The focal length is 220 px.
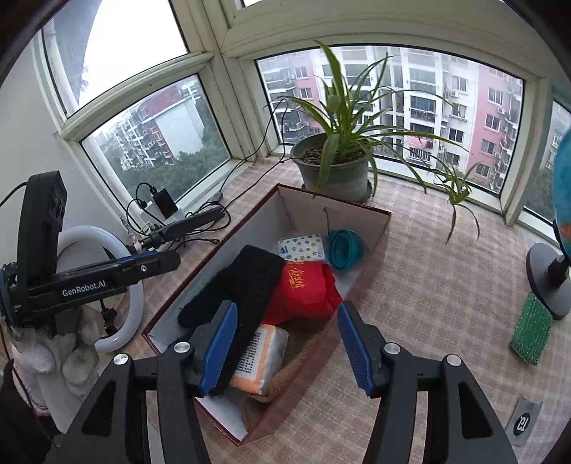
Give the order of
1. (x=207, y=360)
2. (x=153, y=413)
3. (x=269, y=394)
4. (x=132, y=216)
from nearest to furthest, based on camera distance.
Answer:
(x=207, y=360) → (x=269, y=394) → (x=153, y=413) → (x=132, y=216)

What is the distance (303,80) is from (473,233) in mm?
509

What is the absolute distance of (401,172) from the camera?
0.440 m

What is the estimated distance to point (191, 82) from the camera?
0.426m

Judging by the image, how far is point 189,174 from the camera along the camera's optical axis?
55.9 cm

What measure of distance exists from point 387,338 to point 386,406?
0.243 m

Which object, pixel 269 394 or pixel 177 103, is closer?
pixel 269 394

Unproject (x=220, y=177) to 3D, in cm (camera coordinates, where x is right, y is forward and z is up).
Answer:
(-19.1, 59.7, 20.6)

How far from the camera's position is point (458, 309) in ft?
0.803

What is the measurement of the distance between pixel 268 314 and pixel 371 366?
19.8 centimetres

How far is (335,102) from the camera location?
0.640ft

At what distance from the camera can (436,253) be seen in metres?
0.313

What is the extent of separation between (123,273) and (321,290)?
0.664 feet

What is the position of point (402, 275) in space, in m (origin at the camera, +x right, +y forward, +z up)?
(0.179, 0.308, -0.043)

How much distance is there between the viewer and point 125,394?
4.4 centimetres

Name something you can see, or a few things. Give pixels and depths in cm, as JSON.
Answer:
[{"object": "teal cup", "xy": [344, 250], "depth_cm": 33.4}, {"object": "red cloth", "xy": [303, 289], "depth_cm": 25.3}, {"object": "orange pack", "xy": [261, 361], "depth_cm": 21.8}, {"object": "tissue pack", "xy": [303, 246], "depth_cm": 34.8}]

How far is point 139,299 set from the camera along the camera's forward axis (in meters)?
0.343

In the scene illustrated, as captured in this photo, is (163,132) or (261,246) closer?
(261,246)
